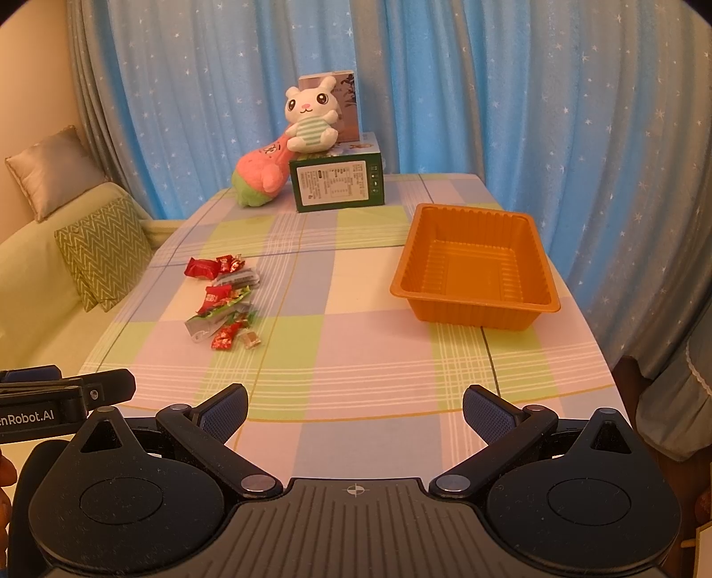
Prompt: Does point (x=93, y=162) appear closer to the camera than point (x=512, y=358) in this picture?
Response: nope

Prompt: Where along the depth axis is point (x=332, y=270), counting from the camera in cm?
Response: 56.6 cm

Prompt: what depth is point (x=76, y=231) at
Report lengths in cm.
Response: 97.3 cm

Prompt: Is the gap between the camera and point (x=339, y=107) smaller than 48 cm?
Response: nope

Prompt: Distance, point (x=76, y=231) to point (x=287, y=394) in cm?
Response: 127.3 cm

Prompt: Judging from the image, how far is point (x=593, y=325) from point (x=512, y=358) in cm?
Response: 107.7 cm

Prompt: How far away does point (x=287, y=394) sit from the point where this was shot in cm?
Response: 38.1 cm

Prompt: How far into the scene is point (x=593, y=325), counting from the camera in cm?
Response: 112.3 cm

